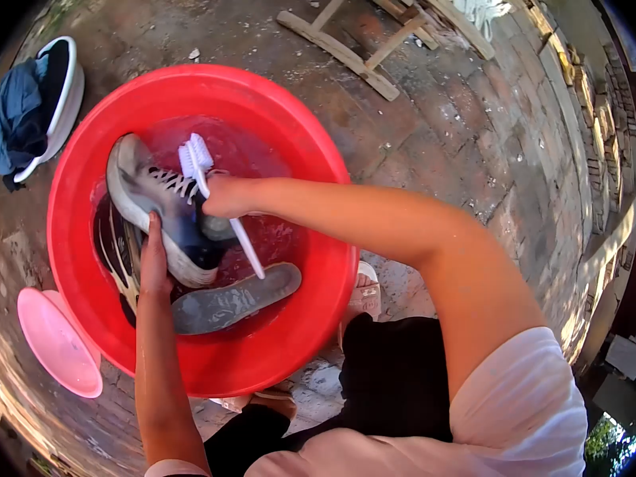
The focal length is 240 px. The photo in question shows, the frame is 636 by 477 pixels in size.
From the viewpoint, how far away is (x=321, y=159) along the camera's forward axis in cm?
29.9

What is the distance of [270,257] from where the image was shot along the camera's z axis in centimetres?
40.0

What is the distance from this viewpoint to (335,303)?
33.7 cm

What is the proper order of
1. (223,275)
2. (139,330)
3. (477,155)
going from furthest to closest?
(477,155)
(223,275)
(139,330)

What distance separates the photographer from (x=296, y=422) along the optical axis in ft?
2.194

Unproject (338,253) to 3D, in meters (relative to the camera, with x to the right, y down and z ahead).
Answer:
(0.028, 0.020, 0.339)

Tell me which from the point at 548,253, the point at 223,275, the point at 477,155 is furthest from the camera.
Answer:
the point at 548,253

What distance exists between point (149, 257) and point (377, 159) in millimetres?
473

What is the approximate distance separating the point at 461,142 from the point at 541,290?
3.685 feet

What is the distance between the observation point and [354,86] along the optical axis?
0.447 metres

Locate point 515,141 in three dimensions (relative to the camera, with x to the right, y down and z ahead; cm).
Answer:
(70.7, -35.9, 60.7)

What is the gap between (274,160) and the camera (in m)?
0.368

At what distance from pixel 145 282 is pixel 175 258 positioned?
2.54 inches

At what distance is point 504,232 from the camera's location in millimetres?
662

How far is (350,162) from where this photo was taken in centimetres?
48.9

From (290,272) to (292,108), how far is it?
0.875 feet

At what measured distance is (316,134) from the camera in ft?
0.930

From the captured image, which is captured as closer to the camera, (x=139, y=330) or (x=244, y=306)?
(x=139, y=330)

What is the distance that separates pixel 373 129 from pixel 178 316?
1.819 feet

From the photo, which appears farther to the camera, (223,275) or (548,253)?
(548,253)

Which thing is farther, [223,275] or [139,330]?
[223,275]

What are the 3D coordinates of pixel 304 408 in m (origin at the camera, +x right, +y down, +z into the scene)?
(-0.045, 0.541, 0.643)

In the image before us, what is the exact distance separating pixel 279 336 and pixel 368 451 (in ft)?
0.971
